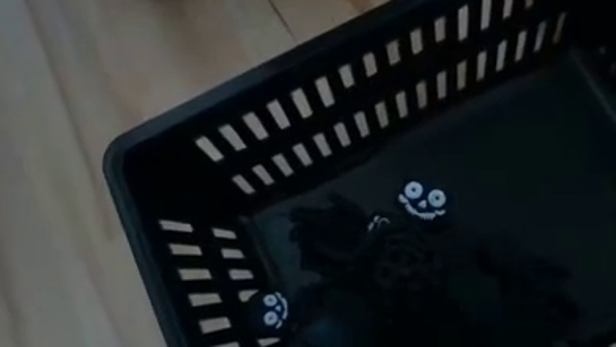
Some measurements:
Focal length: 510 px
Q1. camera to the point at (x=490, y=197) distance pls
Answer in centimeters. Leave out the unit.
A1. 16.0

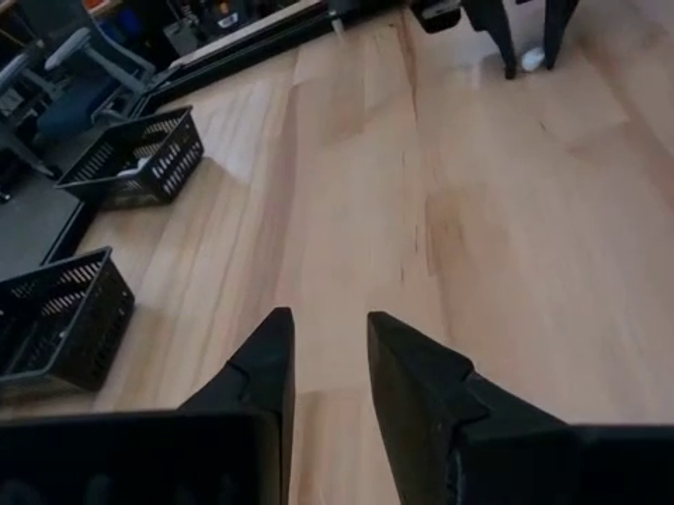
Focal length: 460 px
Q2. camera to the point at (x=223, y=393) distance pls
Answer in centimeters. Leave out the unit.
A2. 6.4

